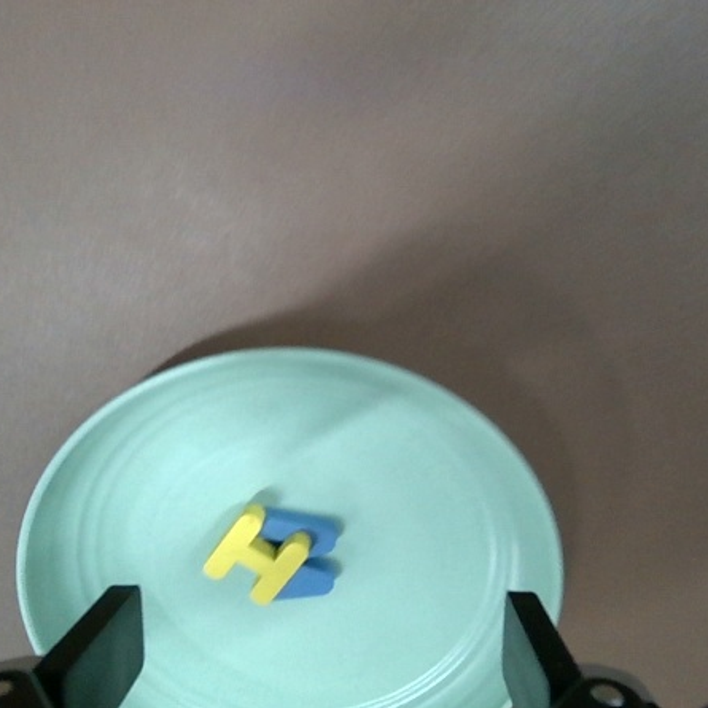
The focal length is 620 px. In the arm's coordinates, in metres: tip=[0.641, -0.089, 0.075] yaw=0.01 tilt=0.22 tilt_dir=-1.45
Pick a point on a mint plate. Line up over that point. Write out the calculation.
Mint plate: pixel (107, 476)
Spot straight below the gripper: (332, 492)
Error right in the picture ~ -0.082 m
Error up in the picture ~ 0.012 m
Picture right, in the arm's axes = (cos(yaw), sin(yaw)) = (cos(0.01), sin(0.01)) = (1.000, 0.010)
Picture up, in the arm's axes = (-sin(yaw), cos(yaw)) = (-0.010, 1.000)
Move = error right * picture right + error up * picture up = -0.082 * (1.000, 0.010) + 0.012 * (-0.010, 1.000) = (-0.082, 0.011) m
New position = tip + move = (0.641, -0.089) + (-0.082, 0.011) = (0.559, -0.078) m
Length of the move = sqrt((-0.082)**2 + 0.011**2) = 0.083 m
Lined up before the move (within 0.02 m)? 0.083 >= 0.02, so no
